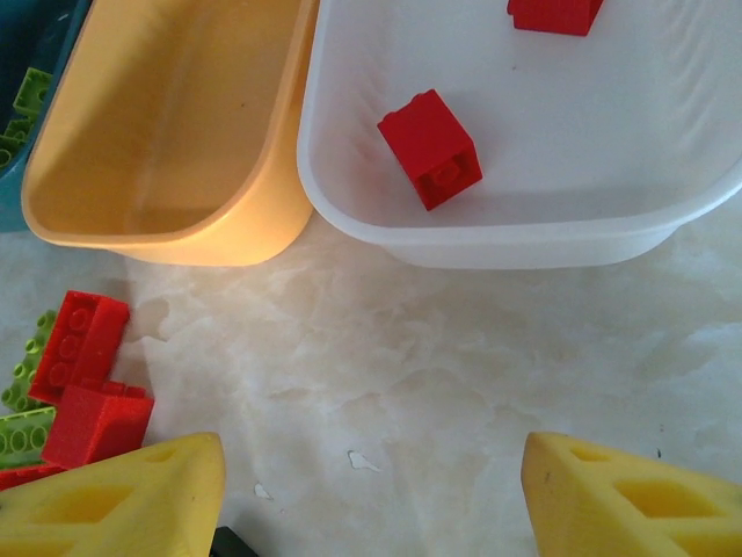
Is it at most 3 inches in a straight line from the gripper's fingertips to the small red lego at [434, 150]? Return a boolean.
false
The clamped red brick at [86, 335] is the destination. Which way should the small red lego at [434, 150] be pushed: left or right?
left
With the small red lego at [434, 150] as the reference, is the lime green brick at [24, 432] to its left or right in the image?
left
In the image, to move the lime green brick at [24, 432] to the clamped red brick at [86, 335], is the direction down or up?
up
Is it true that advancing the gripper 9 inches would make its fingertips overshoot the lime green brick at [24, 432]? Return a boolean.
true
